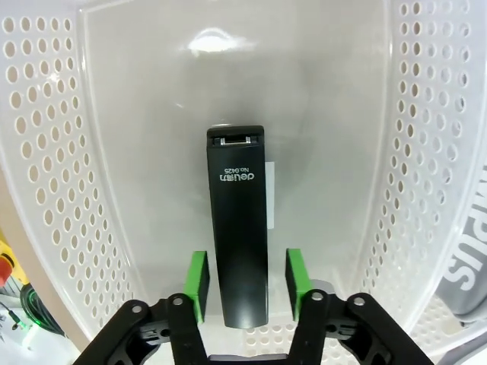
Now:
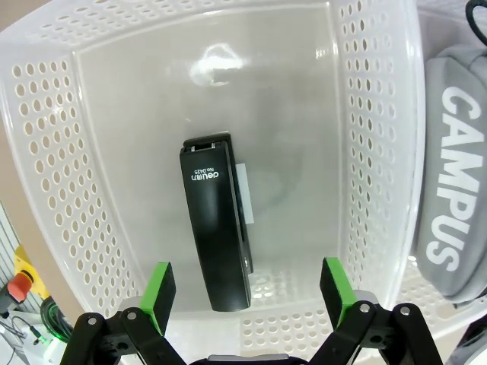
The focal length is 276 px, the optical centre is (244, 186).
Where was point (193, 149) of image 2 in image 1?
[223, 142]
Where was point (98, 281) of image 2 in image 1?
[92, 288]
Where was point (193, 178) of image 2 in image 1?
[222, 178]
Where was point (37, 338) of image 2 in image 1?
[16, 322]
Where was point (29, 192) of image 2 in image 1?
[12, 183]
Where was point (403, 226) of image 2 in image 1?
[446, 251]
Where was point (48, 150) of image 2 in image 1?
[39, 128]
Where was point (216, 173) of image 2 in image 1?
[251, 175]
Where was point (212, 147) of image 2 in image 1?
[247, 141]
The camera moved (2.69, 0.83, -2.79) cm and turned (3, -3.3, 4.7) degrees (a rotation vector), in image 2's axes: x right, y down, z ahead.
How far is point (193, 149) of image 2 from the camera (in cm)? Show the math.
In image 1: (223, 142)
Lens distortion: small
Without the rotation = (223, 142) rotated by (-3, 3.3, -4.7) degrees = (236, 158)
Shift in x = 236 - 193 = 43 px
Pixels from centre = 236 - 244 = -8 px
Depth = (focal length * move right - pixels from centre * move ahead) / shift = (276 * 2.69 - (-8) * (-2.79)) / 43 = (742.44 - 22.32) / 43 = 720.12 / 43 = 16.7 cm
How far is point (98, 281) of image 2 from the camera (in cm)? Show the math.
In image 1: (92, 288)
Lens distortion: too large to triangulate
Depth by eye ≈ 17.6 cm
